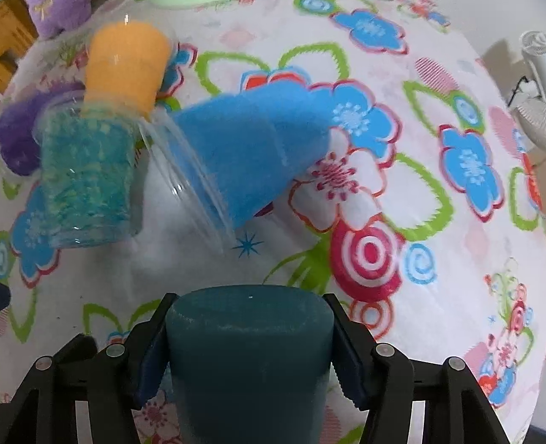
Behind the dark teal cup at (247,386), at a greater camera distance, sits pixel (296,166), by 5.8 centimetres.
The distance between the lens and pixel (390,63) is 19.3 centimetres.
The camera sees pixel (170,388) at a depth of 12.9 centimetres.
